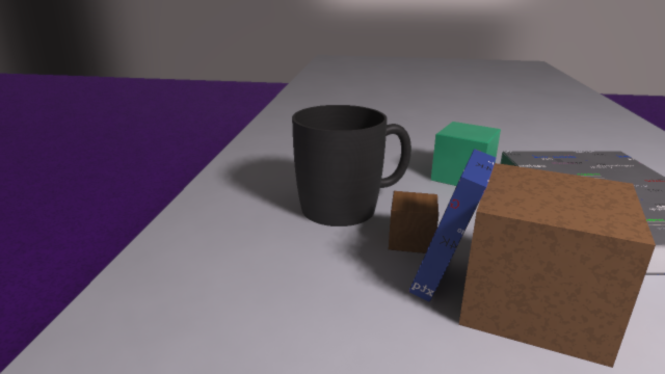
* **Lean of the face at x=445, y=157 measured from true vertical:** 0 deg
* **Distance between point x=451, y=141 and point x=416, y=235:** 0.16 metres
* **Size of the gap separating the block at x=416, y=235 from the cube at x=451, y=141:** 0.11 metres
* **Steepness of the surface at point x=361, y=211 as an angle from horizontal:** 81 deg
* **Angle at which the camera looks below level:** 25 deg
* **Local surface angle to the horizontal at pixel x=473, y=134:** 1 deg
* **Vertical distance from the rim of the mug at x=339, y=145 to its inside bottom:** 0.09 metres
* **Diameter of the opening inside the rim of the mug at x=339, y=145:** 0.08 metres
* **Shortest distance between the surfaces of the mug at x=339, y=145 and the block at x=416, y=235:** 0.02 metres
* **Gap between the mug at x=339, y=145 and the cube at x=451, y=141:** 0.06 metres
